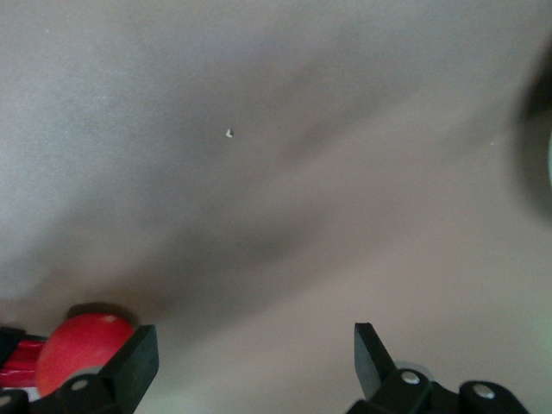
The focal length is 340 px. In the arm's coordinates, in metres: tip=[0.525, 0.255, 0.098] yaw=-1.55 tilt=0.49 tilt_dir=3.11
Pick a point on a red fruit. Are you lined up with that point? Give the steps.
Red fruit: at (87, 340)
Spot straight below the gripper: (265, 209)
Offset right in the image ≈ -0.154 m
Offset up in the image ≈ -0.112 m
Image right, in the arm's axes = (cos(yaw), sin(yaw)) = (cos(-1.55), sin(-1.55)) = (0.021, -1.000)
Image up, in the arm's axes = (-sin(yaw), cos(yaw)) = (1.000, 0.021)
Move = offset right · image right + offset up · image up = -0.154 · (0.021, -1.000) + (-0.112) · (1.000, 0.021) = (-0.115, 0.152) m
Target = tip + move = (0.525, 0.255) + (-0.115, 0.152) = (0.410, 0.407) m
Length of the move = √((-0.115)² + 0.152²) = 0.191 m
Lined up (within 0.02 m)? 0.191 ≥ 0.02, so no
